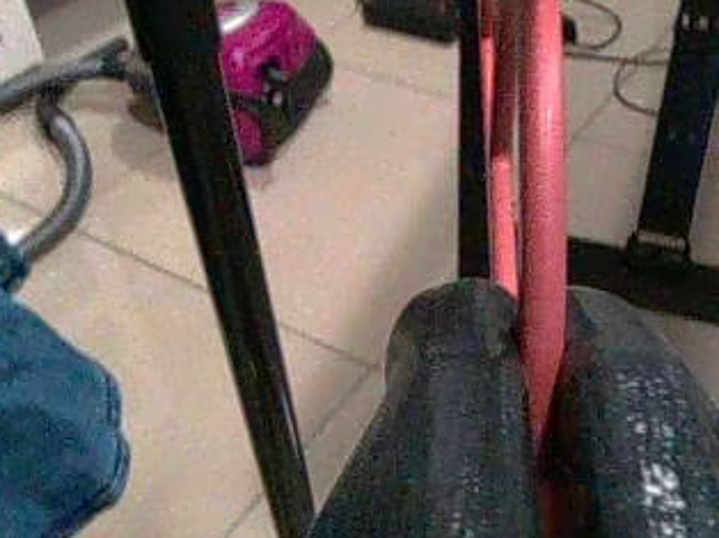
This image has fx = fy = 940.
The camera depth at the spot at (253, 351) is 40.4 centimeters.
The camera depth at the spot at (507, 422) is 6.7 centimeters.
The camera depth at the spot at (168, 62) is 30.1 centimeters.
The camera depth at the spot at (630, 465) is 6.3 centimeters.
The camera depth at the spot at (78, 69) is 138.8 centimeters.
The camera depth at the spot at (456, 388) is 6.9 centimeters.
The distance from the camera to the spot at (53, 97) comes out to 138.7 centimeters.
